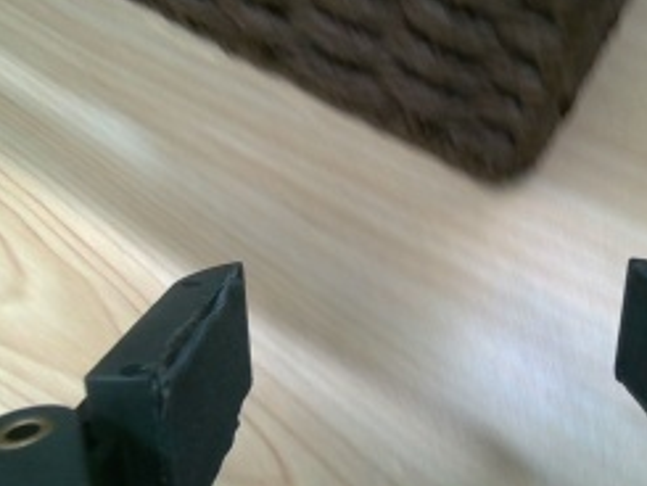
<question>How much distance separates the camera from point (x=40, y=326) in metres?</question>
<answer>Looks like 0.159 metres.</answer>
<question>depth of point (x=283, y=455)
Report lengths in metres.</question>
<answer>Roughly 0.142 metres.</answer>
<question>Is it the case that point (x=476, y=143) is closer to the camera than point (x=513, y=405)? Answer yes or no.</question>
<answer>No.</answer>
